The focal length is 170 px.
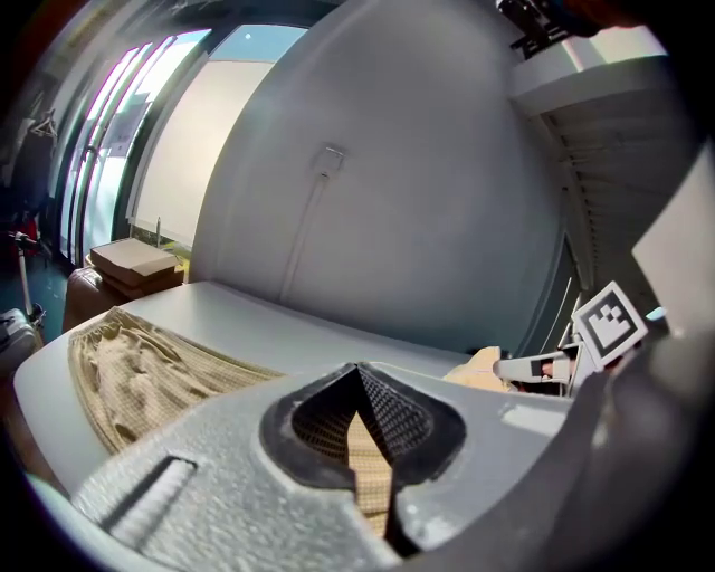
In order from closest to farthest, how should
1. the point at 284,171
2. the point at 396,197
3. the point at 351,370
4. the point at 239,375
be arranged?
the point at 351,370 < the point at 239,375 < the point at 284,171 < the point at 396,197

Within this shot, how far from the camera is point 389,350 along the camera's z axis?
0.502 meters

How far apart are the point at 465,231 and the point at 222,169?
98.7 cm

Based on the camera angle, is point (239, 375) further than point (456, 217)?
No

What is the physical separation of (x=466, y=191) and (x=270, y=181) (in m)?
0.797

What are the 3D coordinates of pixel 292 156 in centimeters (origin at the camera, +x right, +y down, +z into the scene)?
(-21.4, -42.2, 46.8)

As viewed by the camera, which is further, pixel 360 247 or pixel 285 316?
pixel 360 247

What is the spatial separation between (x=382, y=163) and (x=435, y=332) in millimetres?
770

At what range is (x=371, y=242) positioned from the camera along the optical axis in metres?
0.594

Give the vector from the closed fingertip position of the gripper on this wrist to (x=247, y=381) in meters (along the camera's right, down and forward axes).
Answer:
(-0.180, 0.103, 0.107)

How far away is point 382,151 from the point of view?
52.0 cm

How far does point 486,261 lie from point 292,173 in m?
0.962

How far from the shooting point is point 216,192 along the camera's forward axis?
42.6 centimetres

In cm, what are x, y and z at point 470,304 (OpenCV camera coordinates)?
(60.4, 11.4, 78.7)

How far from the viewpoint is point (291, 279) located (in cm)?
56.4

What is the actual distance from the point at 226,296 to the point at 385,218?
595mm

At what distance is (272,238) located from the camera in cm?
52.1

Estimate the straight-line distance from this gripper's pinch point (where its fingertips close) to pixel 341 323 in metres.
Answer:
0.539

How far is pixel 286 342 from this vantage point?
0.369 meters

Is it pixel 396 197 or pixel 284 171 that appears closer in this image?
pixel 284 171

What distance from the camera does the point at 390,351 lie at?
0.501 meters

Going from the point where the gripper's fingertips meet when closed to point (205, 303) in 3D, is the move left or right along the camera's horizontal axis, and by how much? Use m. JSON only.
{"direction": "left", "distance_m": 0.413}

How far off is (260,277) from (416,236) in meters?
0.594

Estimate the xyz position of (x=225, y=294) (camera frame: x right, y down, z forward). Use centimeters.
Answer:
(-41.2, 3.6, 45.2)

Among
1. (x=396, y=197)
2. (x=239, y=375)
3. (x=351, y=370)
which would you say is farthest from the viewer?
(x=396, y=197)

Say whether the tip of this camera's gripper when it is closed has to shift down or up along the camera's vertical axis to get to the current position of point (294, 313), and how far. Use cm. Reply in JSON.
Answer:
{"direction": "down", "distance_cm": 4.6}

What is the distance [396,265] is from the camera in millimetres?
632
